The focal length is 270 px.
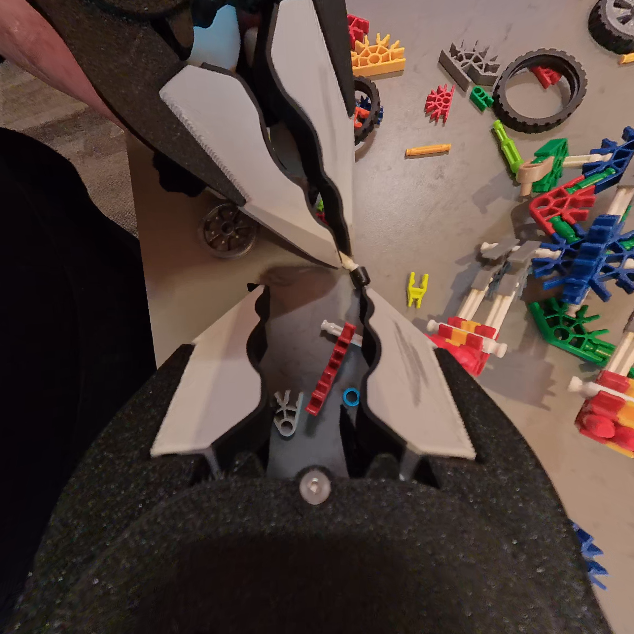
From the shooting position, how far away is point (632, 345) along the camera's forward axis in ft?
0.31

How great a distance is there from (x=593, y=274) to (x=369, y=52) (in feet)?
0.59

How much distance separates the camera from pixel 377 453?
0.07m

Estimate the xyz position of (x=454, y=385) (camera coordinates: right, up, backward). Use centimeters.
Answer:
(4.1, -2.0, -7.9)

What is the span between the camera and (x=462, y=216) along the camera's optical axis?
0.508 ft

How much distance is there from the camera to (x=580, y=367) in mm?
136

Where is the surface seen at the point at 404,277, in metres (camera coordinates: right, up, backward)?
(0.051, 0.023, -0.155)

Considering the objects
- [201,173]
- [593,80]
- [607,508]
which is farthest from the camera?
[593,80]

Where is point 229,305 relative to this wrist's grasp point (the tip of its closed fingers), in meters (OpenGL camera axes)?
(-0.055, -0.008, -0.013)

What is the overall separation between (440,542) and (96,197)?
1813 millimetres

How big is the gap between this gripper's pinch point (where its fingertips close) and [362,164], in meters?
0.09

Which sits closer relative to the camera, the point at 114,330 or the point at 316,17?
the point at 316,17

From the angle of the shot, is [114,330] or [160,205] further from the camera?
[160,205]

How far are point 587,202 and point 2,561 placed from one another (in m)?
0.32

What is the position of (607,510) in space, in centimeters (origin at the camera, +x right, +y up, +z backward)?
(13.9, -9.2, -12.7)

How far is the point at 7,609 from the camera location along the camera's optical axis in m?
0.12

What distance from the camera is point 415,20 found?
17.4cm

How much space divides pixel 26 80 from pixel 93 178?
30.75 inches

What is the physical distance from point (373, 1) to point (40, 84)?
89.64 inches

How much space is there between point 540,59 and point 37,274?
0.30 metres

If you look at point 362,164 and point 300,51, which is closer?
point 300,51

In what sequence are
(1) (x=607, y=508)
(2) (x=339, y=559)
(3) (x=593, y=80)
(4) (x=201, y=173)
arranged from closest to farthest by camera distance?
(2) (x=339, y=559) < (4) (x=201, y=173) < (1) (x=607, y=508) < (3) (x=593, y=80)

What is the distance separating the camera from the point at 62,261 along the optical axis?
0.15 m

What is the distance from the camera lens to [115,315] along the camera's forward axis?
0.16 meters

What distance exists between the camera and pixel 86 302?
0.497ft

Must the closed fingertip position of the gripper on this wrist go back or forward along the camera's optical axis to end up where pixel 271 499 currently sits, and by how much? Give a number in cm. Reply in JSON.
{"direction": "back", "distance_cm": 10.3}

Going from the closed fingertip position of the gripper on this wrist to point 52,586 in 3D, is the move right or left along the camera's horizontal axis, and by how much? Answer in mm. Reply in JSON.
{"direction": "left", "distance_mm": 43}
